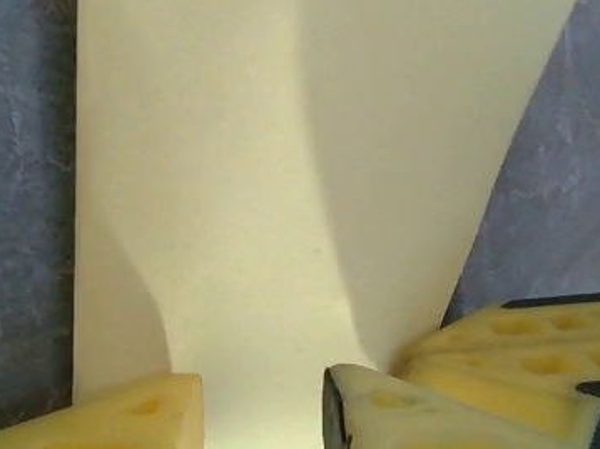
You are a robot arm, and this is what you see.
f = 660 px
At what distance from the camera does the paper seen at <291, 92> appear? Tell me briefly.
The estimated depth of the paper seen at <291, 92> from the camera is 0.111 meters.
Of the two, pixel <340, 50> and pixel <45, 207>, which is closest to the camera? Tell me briefly.
Of the two, pixel <340, 50> and pixel <45, 207>, the one nearest the camera is pixel <45, 207>.
How far from the camera would you say pixel <308, 373> is? Tell me briefly.
The depth of pixel <308, 373> is 0.126 meters.
